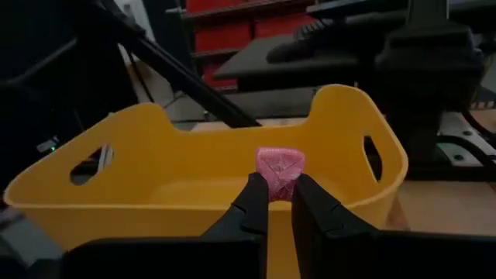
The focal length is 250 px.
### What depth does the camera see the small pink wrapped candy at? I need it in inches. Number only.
3.9

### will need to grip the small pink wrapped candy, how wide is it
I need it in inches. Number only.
0.6

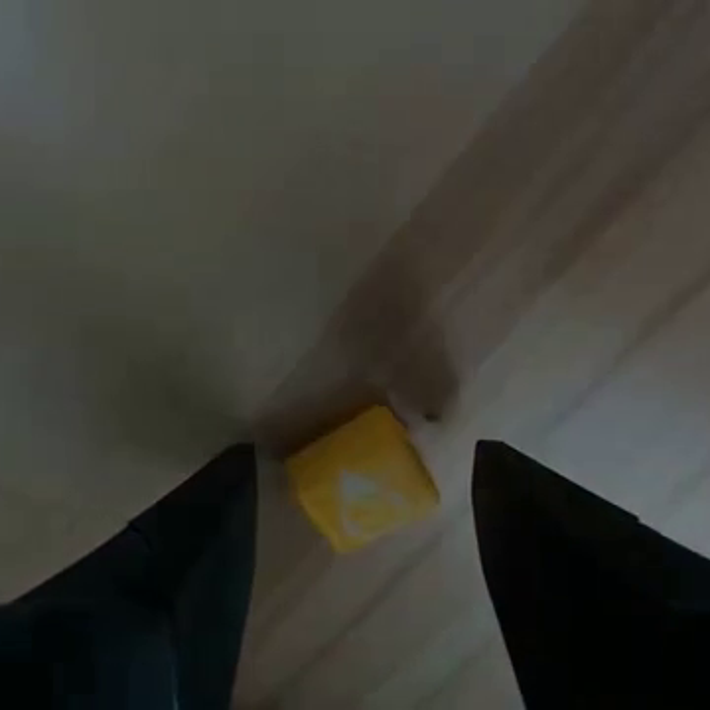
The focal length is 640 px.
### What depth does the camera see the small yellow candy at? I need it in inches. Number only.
4.1

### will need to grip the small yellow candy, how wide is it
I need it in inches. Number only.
0.9

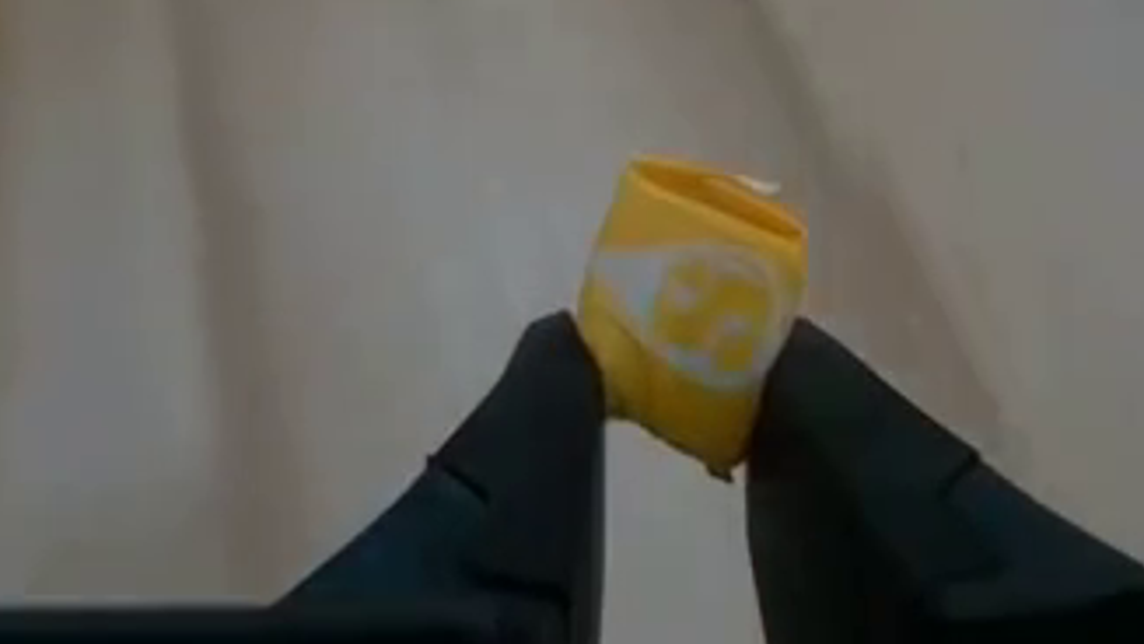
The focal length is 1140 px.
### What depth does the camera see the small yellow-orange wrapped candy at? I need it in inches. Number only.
3.8

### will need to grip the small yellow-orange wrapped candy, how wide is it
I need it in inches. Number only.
0.7

